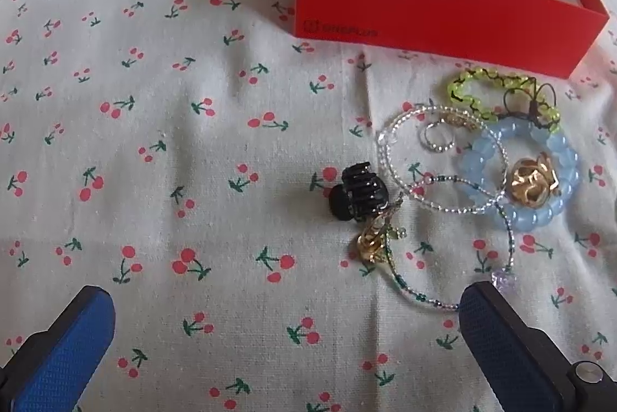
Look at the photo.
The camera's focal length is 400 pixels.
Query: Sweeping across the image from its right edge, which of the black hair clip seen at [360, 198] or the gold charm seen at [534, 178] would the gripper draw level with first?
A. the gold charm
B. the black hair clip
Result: A
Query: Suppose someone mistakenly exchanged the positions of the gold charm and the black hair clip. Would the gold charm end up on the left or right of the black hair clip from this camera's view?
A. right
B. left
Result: B
